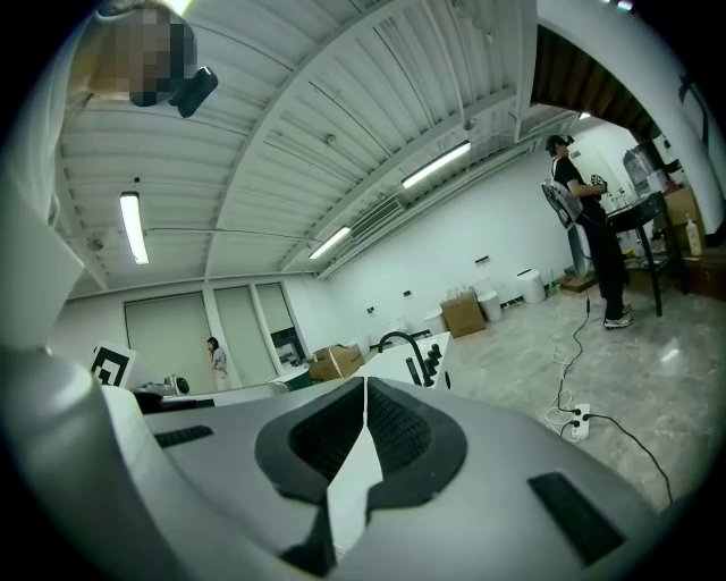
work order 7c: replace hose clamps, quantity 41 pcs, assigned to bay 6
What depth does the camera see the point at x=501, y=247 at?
2.8 m
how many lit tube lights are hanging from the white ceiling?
there are three lit tube lights on the ceiling.
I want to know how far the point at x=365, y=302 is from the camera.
4.7 m
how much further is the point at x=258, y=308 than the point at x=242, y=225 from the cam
1.2 m
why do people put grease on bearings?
grease cuts down friction and wear so the bearing turns smoothly.
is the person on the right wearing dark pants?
yes, dark pants
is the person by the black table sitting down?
no, they're standing up.
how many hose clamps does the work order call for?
it calls for 41 pcs of hose clamps.
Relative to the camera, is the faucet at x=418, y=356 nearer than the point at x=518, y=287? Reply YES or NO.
YES
